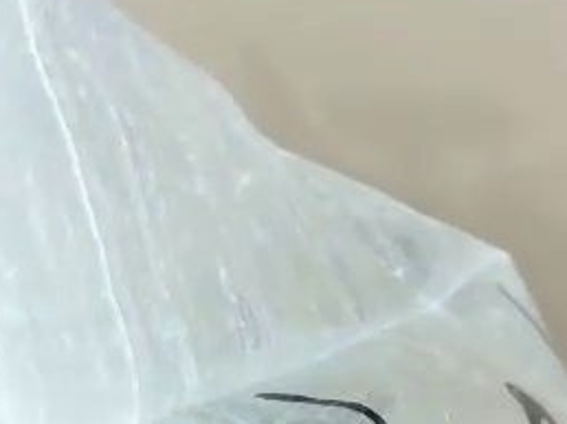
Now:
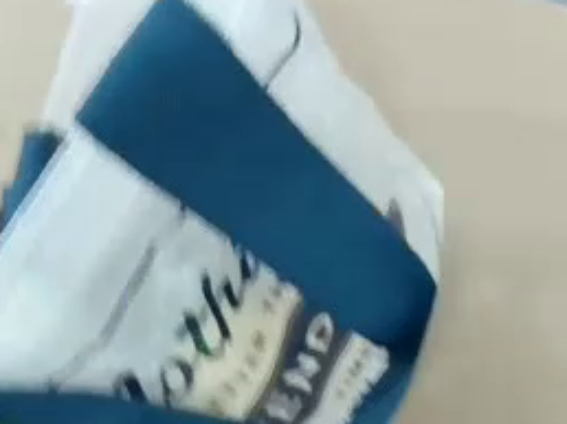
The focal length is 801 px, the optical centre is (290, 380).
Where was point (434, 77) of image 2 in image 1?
[428, 109]
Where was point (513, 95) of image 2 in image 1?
[532, 111]
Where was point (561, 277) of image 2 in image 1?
out of view
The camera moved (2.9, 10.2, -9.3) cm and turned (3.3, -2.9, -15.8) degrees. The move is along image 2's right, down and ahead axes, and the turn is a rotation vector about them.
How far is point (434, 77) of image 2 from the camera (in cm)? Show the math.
In image 1: (428, 109)
Lens distortion: too large to triangulate
Depth by eye ~ 47.0 cm
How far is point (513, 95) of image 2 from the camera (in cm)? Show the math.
In image 1: (532, 111)
Lens distortion: too large to triangulate
Depth by eye ~ 45.3 cm
